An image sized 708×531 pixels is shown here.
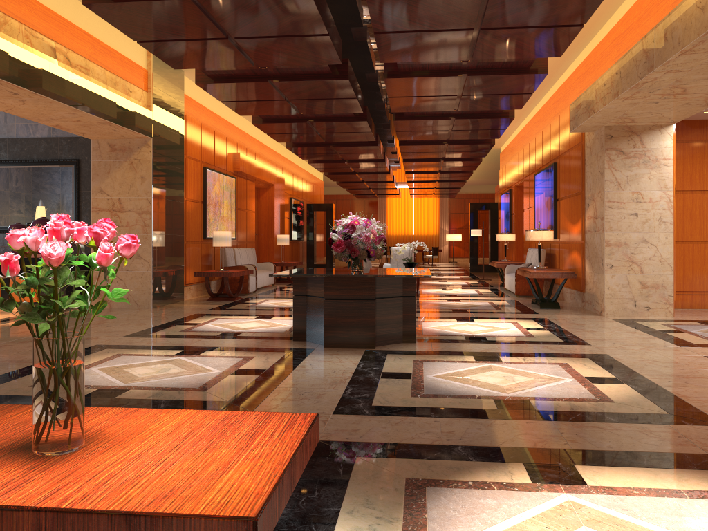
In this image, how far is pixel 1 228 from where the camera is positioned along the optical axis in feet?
36.8

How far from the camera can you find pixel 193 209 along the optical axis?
11777mm

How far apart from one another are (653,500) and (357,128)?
396 inches

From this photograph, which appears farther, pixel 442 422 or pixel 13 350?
pixel 13 350

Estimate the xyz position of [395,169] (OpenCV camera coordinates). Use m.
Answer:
(1.76, -3.03, 25.76)

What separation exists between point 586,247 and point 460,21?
4.99 m

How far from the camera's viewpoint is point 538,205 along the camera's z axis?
13135 mm

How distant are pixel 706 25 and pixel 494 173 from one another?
2286cm

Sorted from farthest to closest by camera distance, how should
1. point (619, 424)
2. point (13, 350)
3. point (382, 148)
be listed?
point (382, 148) → point (13, 350) → point (619, 424)

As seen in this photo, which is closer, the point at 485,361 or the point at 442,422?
the point at 442,422

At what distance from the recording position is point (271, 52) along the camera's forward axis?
7.17 m

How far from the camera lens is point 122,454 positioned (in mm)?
1507

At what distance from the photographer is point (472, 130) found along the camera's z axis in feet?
39.7

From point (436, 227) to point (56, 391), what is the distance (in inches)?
1272

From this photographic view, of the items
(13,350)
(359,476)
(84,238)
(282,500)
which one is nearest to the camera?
(282,500)

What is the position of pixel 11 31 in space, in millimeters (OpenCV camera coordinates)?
(-3685, -2254, 6590)

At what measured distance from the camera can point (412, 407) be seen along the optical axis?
393 centimetres

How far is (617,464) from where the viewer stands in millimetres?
2921

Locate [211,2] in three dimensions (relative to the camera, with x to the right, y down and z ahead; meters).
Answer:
(-1.32, -2.21, 5.67)

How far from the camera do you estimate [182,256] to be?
435 inches

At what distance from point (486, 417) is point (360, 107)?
23.6 feet

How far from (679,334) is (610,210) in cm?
232
